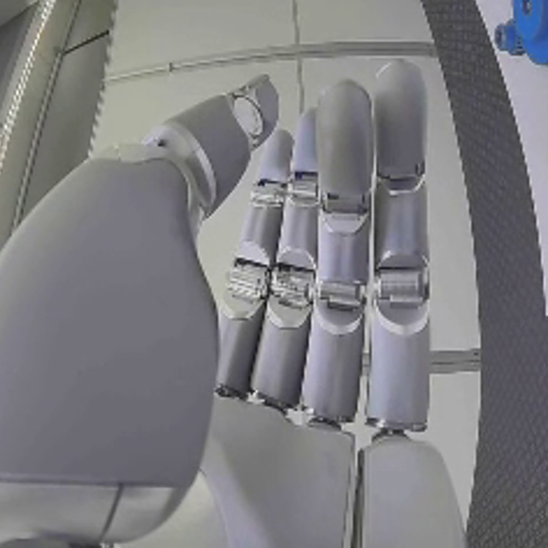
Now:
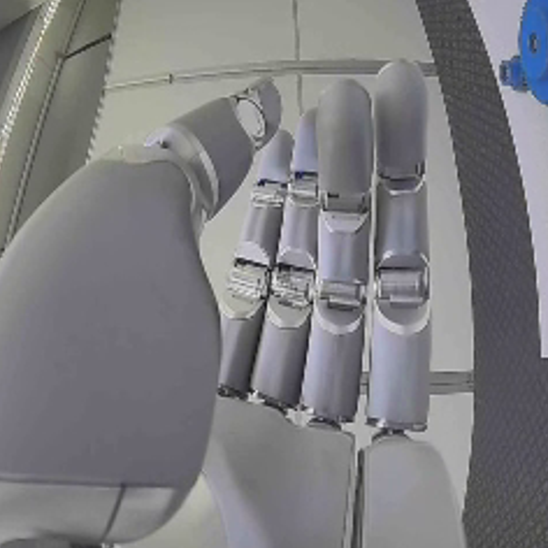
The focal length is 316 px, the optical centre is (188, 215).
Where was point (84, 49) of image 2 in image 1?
[83, 45]
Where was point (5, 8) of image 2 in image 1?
[3, 5]
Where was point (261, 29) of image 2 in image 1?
[259, 15]
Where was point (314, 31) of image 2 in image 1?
[313, 17]
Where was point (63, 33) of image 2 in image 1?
[61, 29]
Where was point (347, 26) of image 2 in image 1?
[345, 9]
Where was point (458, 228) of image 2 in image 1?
[461, 206]
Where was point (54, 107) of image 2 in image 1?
[55, 103]
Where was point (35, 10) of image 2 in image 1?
[33, 6]
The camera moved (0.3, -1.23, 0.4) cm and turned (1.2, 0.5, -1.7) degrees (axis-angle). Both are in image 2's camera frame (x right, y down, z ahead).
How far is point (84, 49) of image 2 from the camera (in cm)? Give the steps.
In image 1: (83, 45)
Lens distortion: too large to triangulate
Depth by eye ≈ 185.8 cm
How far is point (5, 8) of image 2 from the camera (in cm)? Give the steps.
In image 1: (3, 5)
Lens distortion: too large to triangulate
Depth by eye ≈ 145.5 cm
